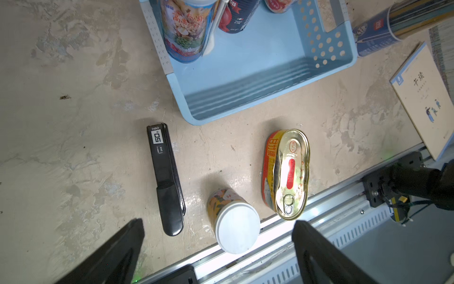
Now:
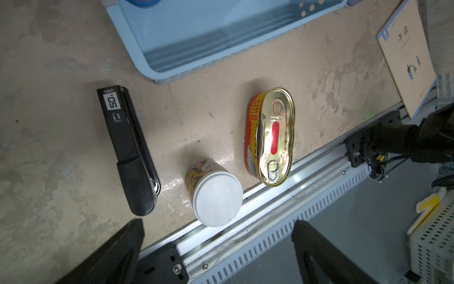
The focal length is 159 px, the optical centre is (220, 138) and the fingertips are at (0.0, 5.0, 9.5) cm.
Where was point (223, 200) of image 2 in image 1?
[242, 228]
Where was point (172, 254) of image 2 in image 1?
[190, 277]
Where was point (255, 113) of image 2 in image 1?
[273, 149]
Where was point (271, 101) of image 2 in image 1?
[287, 140]
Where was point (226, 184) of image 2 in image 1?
[246, 214]
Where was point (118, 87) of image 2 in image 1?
[162, 125]
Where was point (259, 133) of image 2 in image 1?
[276, 168]
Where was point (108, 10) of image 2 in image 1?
[167, 76]
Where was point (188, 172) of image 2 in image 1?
[210, 198]
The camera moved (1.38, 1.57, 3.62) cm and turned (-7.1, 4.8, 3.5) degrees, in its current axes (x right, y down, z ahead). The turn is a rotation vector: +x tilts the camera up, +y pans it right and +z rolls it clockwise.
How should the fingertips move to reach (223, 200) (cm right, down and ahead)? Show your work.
Match in image 1: (242, 228)
Lens distortion: small
Corrected for the turn = (242, 228) rotated by (7.1, -4.8, -3.5) degrees = (232, 202)
Shift in x = 232 - 223 = 9 px, too small to triangulate
Depth ~ 19.3 cm
Right of the camera ~ 0.4 cm
Down from the camera ~ 7.0 cm
Offset = (right, down, depth) - fingertips = (0.4, 7.0, 19.3) - (0.0, 5.0, 9.5) = (0.4, 2.0, 9.8) cm
Between the fingers? no
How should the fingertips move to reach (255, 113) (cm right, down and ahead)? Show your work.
Match in image 1: (273, 149)
Lens distortion: small, but non-square pixels can throw off triangulation
Depth ~ 25.0 cm
Right of the camera ~ 5.5 cm
Down from the camera ~ -3.7 cm
Offset = (right, down, depth) - fingertips = (5.5, -3.7, 25.0) - (0.0, 5.0, 9.5) = (5.5, -8.7, 15.5) cm
Between the fingers? no
